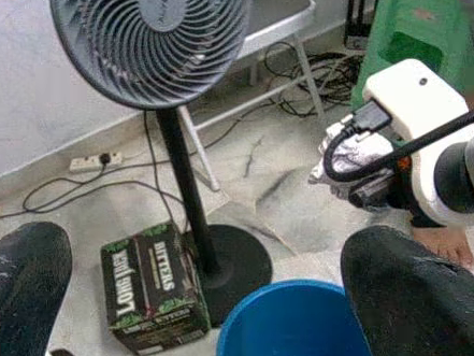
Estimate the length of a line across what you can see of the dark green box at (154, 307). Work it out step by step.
True size ≈ 25.8 cm
Edges: (132, 235), (167, 347)
Size in the image = √((167 − 132)² + (347 − 235)²) = 117 px
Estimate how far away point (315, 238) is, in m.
1.07
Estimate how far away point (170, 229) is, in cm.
98.4
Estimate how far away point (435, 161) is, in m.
0.29
